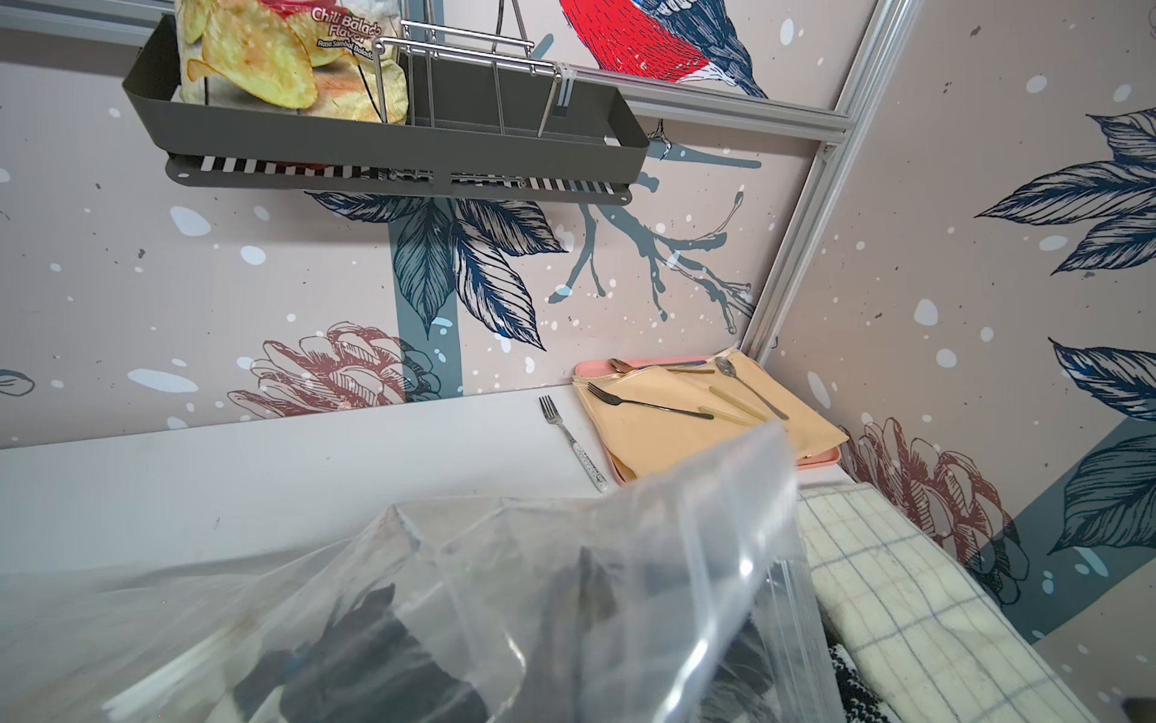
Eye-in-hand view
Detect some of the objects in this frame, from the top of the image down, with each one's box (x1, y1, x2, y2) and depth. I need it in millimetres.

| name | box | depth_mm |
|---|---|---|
| chip bag | [176, 0, 408, 124] | 303 |
| gray metal rack | [0, 0, 924, 365] | 599 |
| gray metal rack | [123, 16, 649, 205] | 420 |
| yellow cloth napkin | [573, 350, 847, 477] | 601 |
| pink tray | [574, 355, 841, 475] | 729 |
| checkered white cloth | [800, 484, 1096, 723] | 395 |

